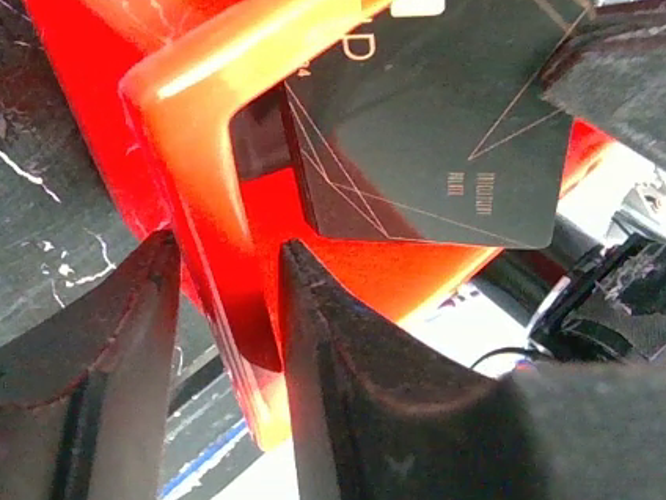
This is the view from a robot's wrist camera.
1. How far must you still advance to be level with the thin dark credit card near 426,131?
1.1 centimeters
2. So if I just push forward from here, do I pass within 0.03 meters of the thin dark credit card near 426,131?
nope
